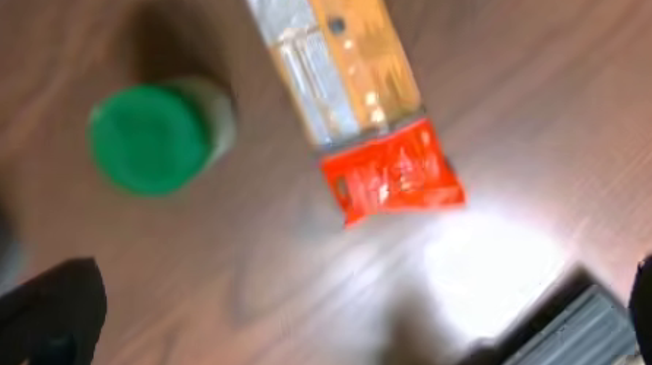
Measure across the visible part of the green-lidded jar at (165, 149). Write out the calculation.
Actual span ≈ 6.3 cm
Opposite edges: (155, 85), (172, 192)
Span in pixels = √((172 − 155)² + (192 − 85)²) = 108 px
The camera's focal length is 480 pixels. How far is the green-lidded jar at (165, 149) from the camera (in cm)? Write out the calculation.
Depth = focal length × actual span ÷ span in pixels = 480 × 6.3 ÷ 108 = 28.0 cm
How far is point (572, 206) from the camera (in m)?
0.361
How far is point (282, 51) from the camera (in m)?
0.313
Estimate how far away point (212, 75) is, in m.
0.344
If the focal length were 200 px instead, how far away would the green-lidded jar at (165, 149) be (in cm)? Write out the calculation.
Depth = focal length × actual span ÷ span in pixels = 200 × 6.3 ÷ 108 = 11.7 cm
